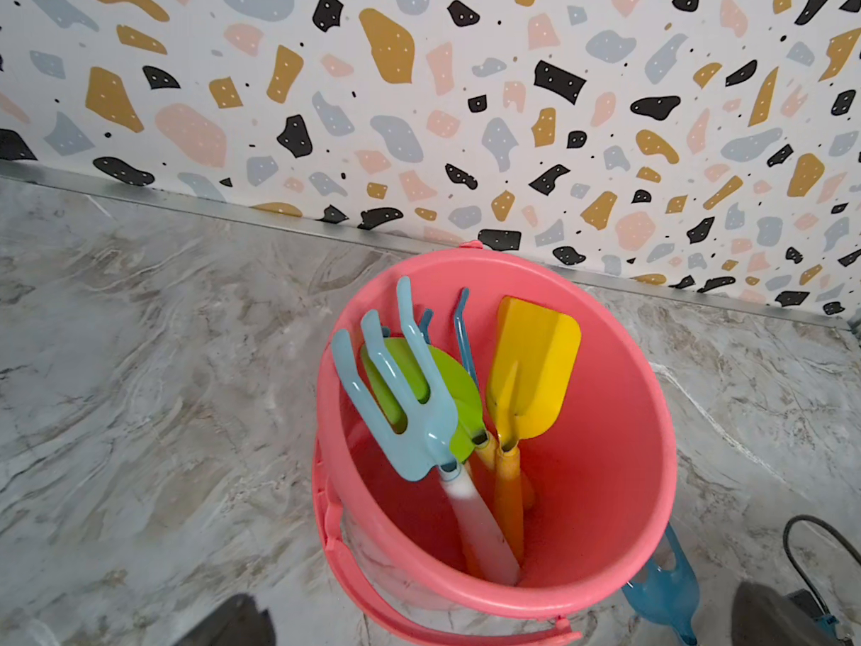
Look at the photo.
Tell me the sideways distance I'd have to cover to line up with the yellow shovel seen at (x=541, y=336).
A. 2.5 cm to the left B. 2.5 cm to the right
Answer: B
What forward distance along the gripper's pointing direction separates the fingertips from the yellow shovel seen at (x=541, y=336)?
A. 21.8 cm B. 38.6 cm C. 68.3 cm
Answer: A
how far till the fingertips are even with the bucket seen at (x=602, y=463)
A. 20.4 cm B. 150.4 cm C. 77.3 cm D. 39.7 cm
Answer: A
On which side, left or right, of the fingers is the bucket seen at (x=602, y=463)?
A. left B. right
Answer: B
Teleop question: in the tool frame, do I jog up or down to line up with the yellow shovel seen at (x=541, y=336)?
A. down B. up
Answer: A
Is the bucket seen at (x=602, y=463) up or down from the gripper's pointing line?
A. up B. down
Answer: B
